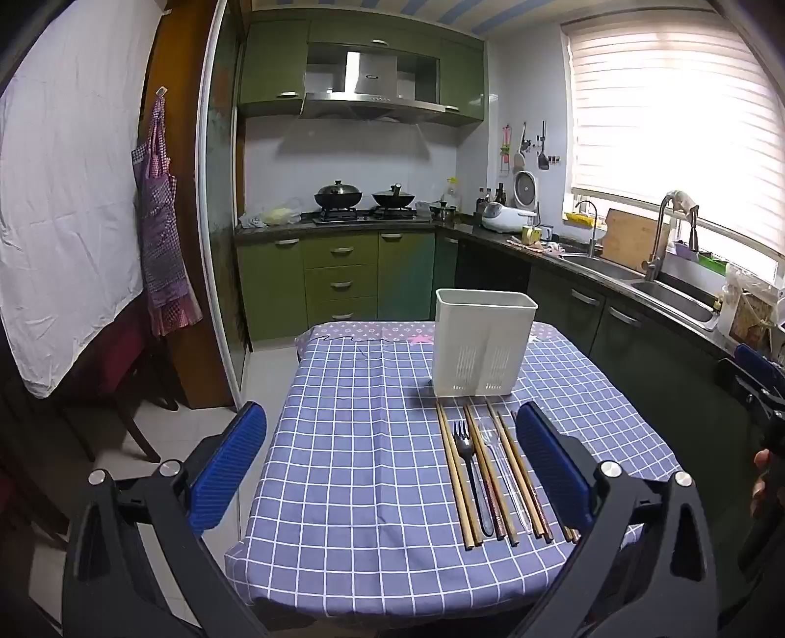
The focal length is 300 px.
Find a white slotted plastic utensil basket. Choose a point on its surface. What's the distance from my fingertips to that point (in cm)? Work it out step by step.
Where the fingertips would meet: at (388, 400), depth ≈ 13.1 cm
White slotted plastic utensil basket: at (484, 329), depth ≈ 40.4 cm
Forward = object depth - fingertip depth = 40.4 - 13.1 = 27.3 cm
Right of the fingertips ≈ 13.1 cm
Down from the fingertips ≈ -2.5 cm
Straight-line distance = √(forward² + right² + down²) = √(27.3² + 13.1² + (-2.5)²) = 30.4 cm
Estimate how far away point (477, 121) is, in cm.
190.0
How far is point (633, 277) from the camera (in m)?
0.97
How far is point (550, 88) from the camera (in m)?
1.29
